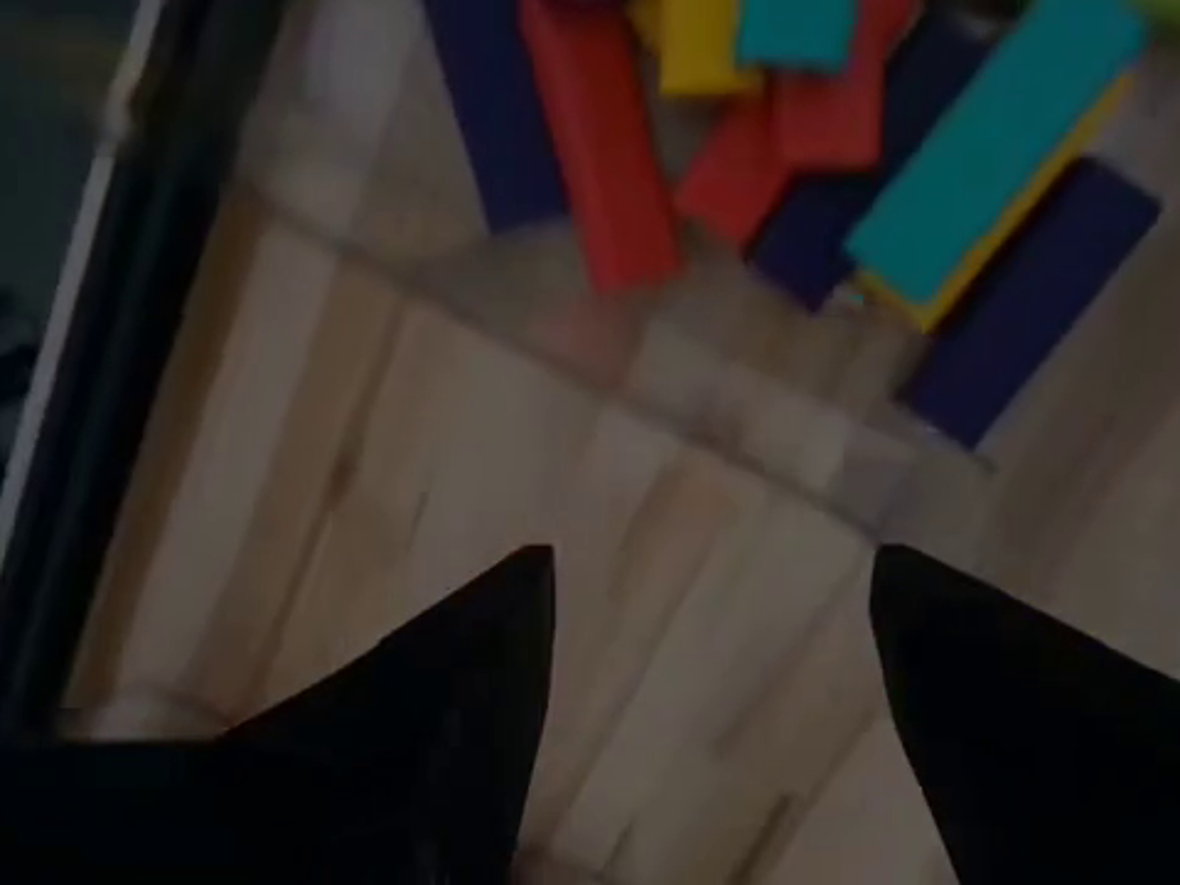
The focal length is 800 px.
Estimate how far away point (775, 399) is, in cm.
23.0
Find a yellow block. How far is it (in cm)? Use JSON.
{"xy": [928, 315], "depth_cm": 20.3}
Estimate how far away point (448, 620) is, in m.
0.08
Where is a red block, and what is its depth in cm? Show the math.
Position in the image: (588, 102)
Opposite edges: (555, 151), (650, 125)
Size in pixels = sqrt((650 - 555)**2 + (151 - 125)**2) = 98 px
Physical size ~ 2.4 cm
Distance from the camera = focal length * physical size / size in pixels = 800 * 2.4 / 98 = 19.6 cm
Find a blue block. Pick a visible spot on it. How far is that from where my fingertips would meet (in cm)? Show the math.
Where the fingertips would meet: at (726, 589), depth ~ 11.0 cm
Blue block: at (1036, 286), depth ~ 19.7 cm
Ahead = object depth - fingertip depth = 19.7 - 11.0 = 8.7 cm
Right of the fingertips ~ 8.5 cm
Down from the fingertips ~ -6.0 cm
Straight-line distance = sqrt(ahead**2 + right**2 + down**2) = sqrt(8.7**2 + 8.5**2 + (-6.0)**2) = 13.6 cm
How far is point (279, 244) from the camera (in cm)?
23.6
